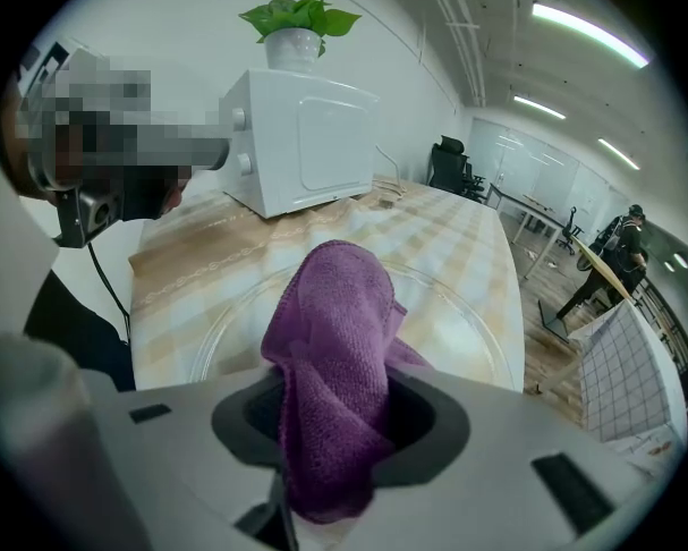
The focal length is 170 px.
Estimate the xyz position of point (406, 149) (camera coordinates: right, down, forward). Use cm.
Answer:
(81.4, -164.0, 185.7)

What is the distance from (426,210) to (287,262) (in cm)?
38.6

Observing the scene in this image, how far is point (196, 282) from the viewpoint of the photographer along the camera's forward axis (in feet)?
0.576

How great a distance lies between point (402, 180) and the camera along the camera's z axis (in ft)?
2.389

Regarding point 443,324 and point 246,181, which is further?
point 246,181

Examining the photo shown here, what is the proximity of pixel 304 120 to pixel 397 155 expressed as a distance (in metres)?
2.120

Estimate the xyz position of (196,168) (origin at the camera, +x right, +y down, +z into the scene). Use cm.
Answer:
(-9.0, -6.6, 7.4)

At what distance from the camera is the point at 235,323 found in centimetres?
13.9

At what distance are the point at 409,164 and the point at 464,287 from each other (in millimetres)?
2606

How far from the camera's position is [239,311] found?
149mm

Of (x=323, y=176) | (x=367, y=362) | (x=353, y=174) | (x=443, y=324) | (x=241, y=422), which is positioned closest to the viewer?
(x=241, y=422)

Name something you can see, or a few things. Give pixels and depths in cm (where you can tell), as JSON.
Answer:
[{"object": "glass plate", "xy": [472, 324]}, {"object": "purple cloth", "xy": [331, 353], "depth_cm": 7.2}]

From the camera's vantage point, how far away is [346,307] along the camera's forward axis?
0.080 metres

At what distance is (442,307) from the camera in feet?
0.533

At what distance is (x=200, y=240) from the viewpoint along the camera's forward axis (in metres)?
0.249

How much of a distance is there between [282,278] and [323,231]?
0.401ft

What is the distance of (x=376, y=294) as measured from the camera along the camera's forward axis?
3.59 inches

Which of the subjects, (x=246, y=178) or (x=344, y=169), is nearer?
(x=246, y=178)
